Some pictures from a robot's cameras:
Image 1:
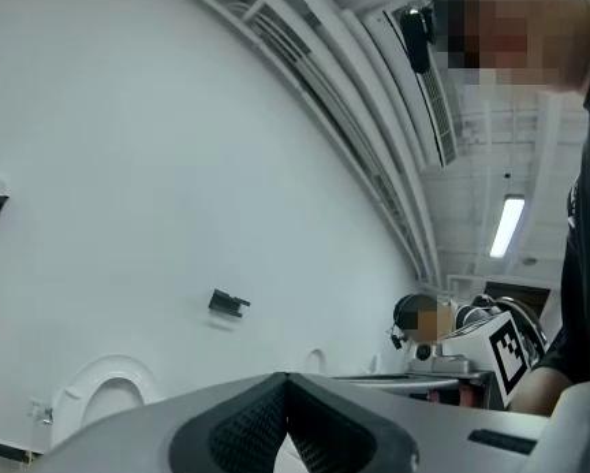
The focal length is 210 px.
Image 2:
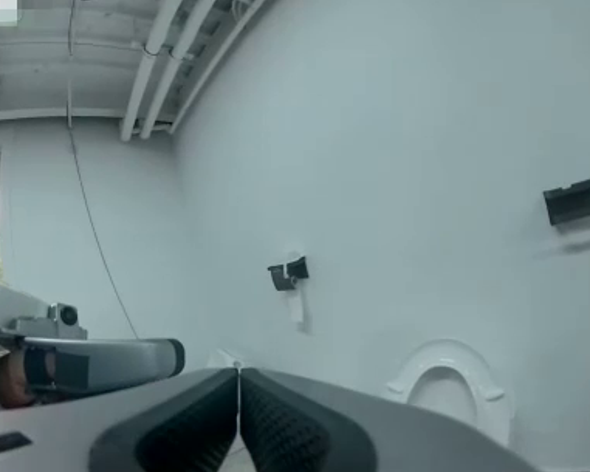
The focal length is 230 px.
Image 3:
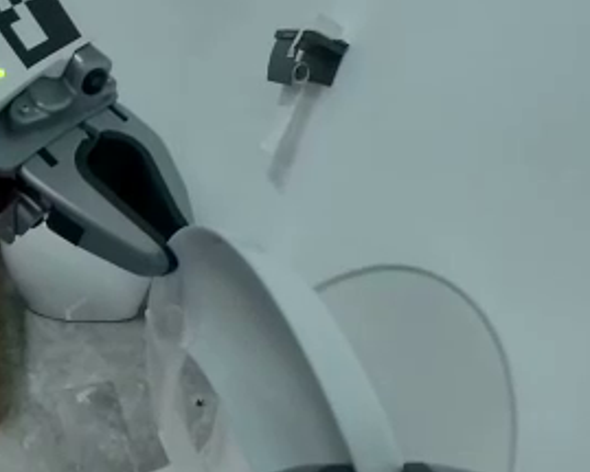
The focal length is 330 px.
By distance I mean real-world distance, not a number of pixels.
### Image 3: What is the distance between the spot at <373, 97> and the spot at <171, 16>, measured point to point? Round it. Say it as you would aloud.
One hundred thirty-two centimetres.

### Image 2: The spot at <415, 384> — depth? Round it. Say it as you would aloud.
Fifty-seven centimetres.

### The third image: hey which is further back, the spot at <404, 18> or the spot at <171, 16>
The spot at <171, 16>.

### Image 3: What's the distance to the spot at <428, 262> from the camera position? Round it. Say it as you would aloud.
Fifty-six centimetres.

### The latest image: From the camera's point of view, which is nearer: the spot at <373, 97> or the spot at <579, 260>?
The spot at <579, 260>.

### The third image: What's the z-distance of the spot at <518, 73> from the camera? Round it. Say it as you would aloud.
Forty-five centimetres.

